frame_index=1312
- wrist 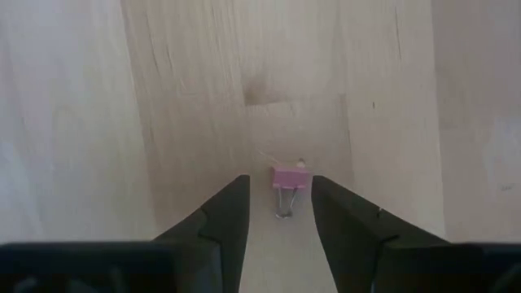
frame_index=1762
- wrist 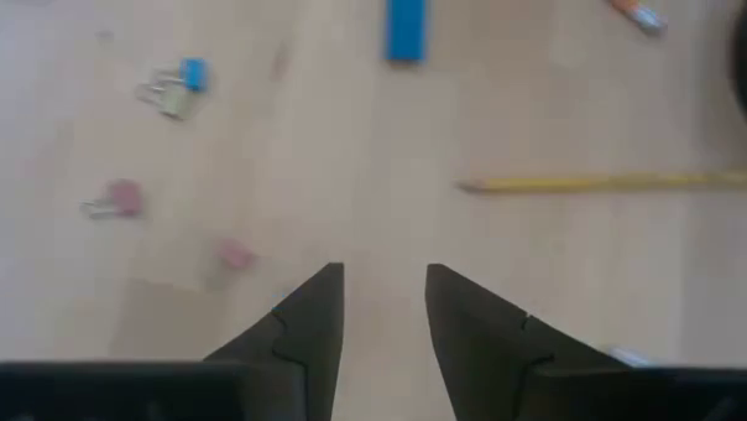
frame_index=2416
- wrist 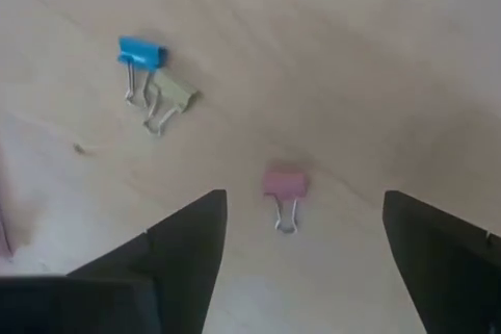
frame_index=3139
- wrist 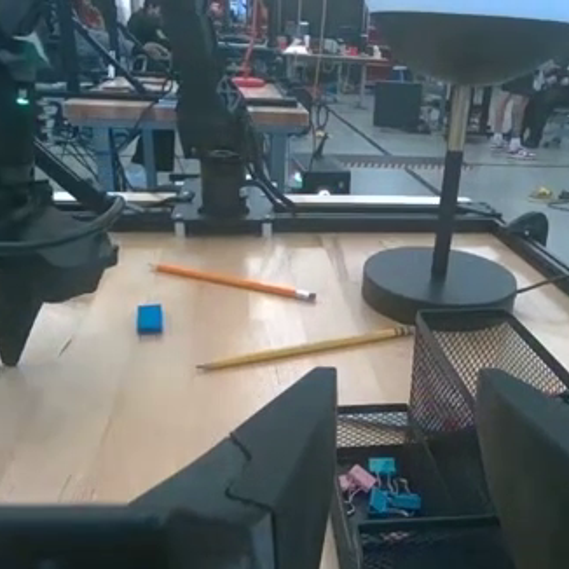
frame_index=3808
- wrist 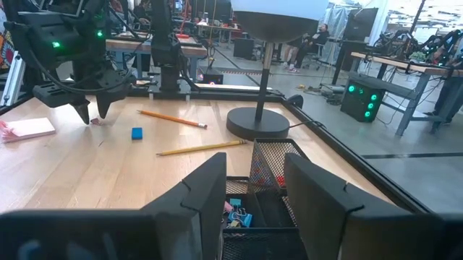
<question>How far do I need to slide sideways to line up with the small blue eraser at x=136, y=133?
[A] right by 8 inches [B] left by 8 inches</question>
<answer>B</answer>
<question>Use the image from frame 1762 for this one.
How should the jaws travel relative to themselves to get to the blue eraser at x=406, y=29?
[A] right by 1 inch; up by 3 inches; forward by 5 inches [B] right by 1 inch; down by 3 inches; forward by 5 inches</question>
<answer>A</answer>
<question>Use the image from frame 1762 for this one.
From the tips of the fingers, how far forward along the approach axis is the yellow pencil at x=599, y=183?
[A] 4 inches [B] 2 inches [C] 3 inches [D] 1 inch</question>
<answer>A</answer>
